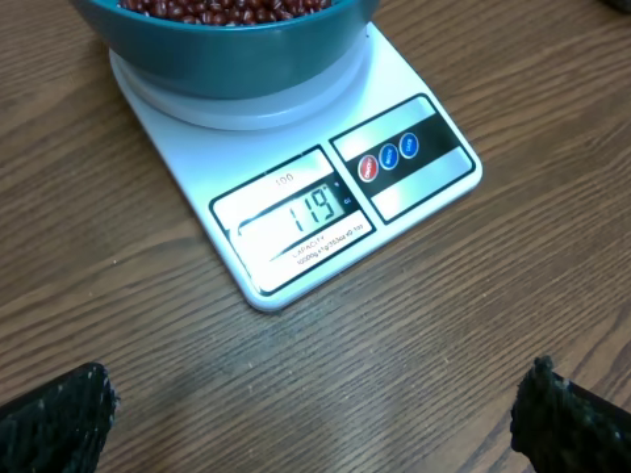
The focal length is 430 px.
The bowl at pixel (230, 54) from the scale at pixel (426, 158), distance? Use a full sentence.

The 3D distance between the bowl at pixel (230, 54) and the scale at pixel (426, 158) comes to 0.123 metres.

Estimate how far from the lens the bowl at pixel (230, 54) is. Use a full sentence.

The camera is separated from the bowl at pixel (230, 54) by 0.161 metres.

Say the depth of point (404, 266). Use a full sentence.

The picture puts point (404, 266) at a depth of 0.231 metres.

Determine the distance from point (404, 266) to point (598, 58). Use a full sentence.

A string stretched from point (404, 266) to point (598, 58) would measure 0.225 metres.

